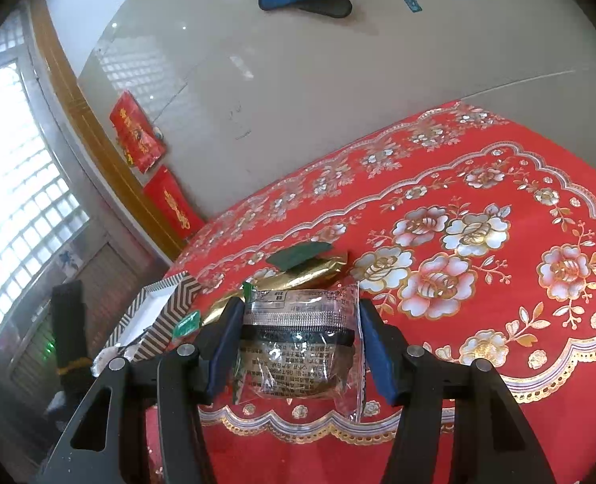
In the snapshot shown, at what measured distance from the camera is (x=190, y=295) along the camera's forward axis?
0.359m

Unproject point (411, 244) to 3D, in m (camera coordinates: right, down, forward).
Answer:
(0.100, 0.002, 0.199)

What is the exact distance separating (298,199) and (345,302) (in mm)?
354

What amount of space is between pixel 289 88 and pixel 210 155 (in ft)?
0.982

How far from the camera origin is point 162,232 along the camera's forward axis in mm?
809

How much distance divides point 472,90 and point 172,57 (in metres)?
0.794

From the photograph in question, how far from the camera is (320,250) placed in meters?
0.225

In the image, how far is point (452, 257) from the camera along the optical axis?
16.2cm

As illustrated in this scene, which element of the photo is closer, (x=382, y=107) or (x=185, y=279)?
(x=185, y=279)

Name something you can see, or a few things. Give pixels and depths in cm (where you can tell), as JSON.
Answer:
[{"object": "clear-wrapped dark snack", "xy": [298, 343]}, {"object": "gold packet", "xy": [302, 277], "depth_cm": 21.7}, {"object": "window", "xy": [20, 199]}, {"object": "box", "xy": [170, 307], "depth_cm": 32.1}]

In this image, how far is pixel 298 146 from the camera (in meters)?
0.591

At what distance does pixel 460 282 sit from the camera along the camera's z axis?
142 millimetres

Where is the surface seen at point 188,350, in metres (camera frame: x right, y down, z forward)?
(-0.038, 0.037, 0.072)

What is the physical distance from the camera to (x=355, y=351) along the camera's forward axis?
99 mm

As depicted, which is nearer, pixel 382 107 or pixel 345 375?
pixel 345 375

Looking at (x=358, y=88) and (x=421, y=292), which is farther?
(x=358, y=88)

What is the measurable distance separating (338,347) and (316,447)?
8.0 centimetres

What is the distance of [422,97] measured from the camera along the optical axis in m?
0.446
